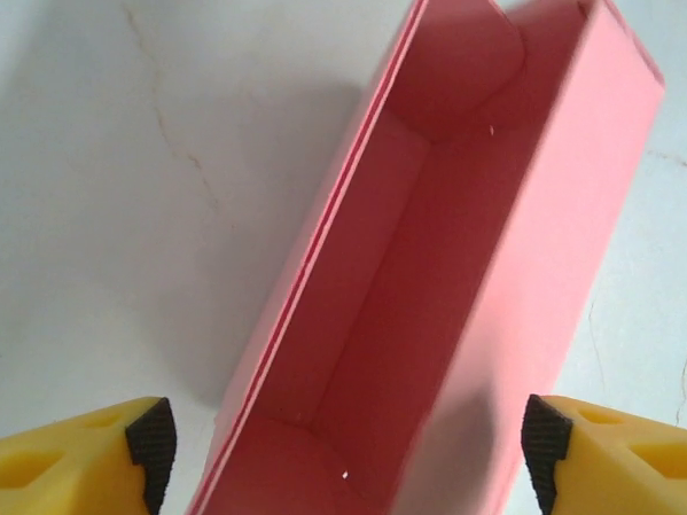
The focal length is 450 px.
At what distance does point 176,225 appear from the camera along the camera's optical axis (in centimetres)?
18.4

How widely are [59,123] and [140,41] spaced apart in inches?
1.82

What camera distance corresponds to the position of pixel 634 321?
0.235 meters

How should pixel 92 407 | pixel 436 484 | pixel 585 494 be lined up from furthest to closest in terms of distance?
1. pixel 92 407
2. pixel 436 484
3. pixel 585 494

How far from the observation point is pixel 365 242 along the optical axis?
0.201 meters

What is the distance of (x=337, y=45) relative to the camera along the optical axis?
20.0 centimetres

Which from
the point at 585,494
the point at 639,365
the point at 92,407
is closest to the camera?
the point at 585,494

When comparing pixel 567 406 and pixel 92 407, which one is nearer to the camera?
pixel 567 406

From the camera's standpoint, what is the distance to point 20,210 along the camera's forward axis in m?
0.171

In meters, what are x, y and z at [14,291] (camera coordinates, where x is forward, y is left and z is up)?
(0.170, 0.126, -0.013)

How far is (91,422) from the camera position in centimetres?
7.9

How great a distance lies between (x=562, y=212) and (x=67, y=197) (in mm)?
175

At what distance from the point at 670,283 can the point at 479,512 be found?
7.86 inches

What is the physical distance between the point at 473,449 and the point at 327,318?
0.321 ft

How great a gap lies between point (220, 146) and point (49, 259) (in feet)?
0.262

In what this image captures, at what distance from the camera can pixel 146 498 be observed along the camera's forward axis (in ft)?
0.271

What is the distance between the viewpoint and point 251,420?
0.182 m

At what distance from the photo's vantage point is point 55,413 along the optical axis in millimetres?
173

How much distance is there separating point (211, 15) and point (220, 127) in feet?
0.158

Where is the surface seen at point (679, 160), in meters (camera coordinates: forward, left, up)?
(0.243, -0.183, 0.053)

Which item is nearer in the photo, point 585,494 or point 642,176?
point 585,494

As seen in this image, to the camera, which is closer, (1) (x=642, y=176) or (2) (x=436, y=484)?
(2) (x=436, y=484)

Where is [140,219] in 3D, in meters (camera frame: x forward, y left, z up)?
(0.181, 0.082, 0.015)
